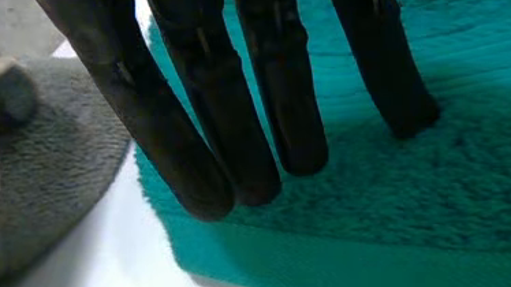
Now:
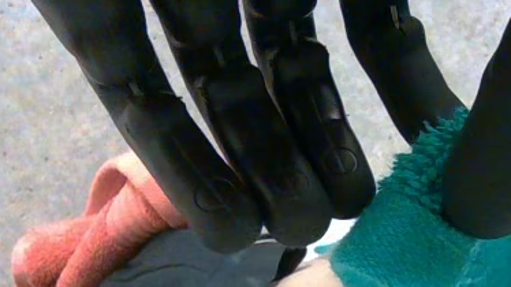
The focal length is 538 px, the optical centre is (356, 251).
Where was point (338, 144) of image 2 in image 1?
moved
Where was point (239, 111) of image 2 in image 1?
moved
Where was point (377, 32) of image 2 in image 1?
moved
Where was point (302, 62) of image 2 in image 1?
moved
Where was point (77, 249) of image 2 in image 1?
out of view
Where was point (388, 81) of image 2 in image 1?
moved
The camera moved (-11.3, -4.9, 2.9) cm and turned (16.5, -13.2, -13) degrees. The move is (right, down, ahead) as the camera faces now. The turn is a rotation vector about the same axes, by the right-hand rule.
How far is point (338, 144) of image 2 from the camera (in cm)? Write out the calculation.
In image 1: it moved, so can't triangulate
Depth by eye ≈ 12.9 cm
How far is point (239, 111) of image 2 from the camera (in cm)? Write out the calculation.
In image 1: it moved, so can't triangulate
Depth by eye ≈ 11.9 cm
